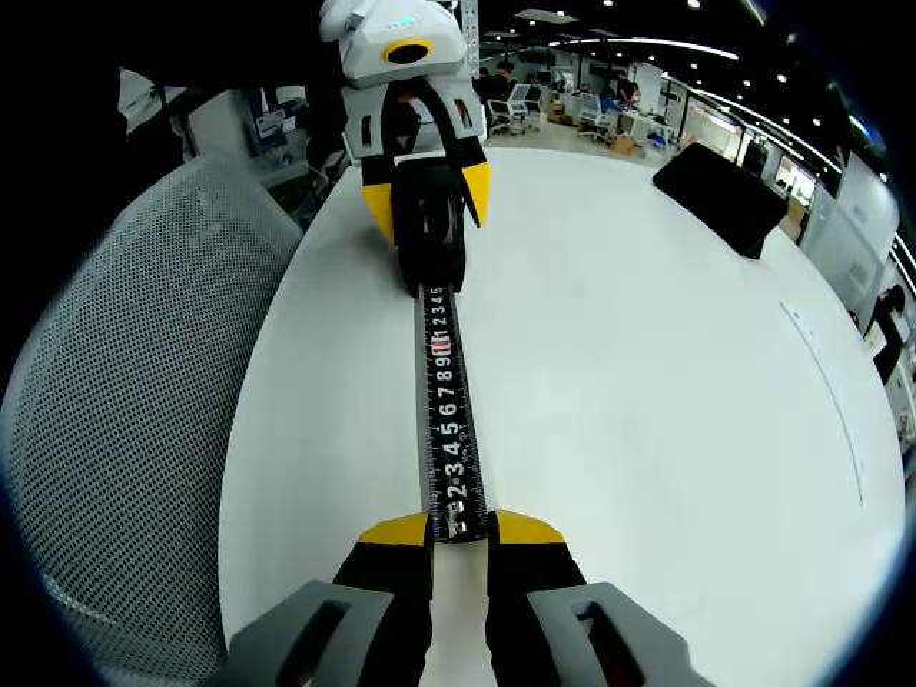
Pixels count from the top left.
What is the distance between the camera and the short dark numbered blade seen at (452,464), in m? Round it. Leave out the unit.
0.13
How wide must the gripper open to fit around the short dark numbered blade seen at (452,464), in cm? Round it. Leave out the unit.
2
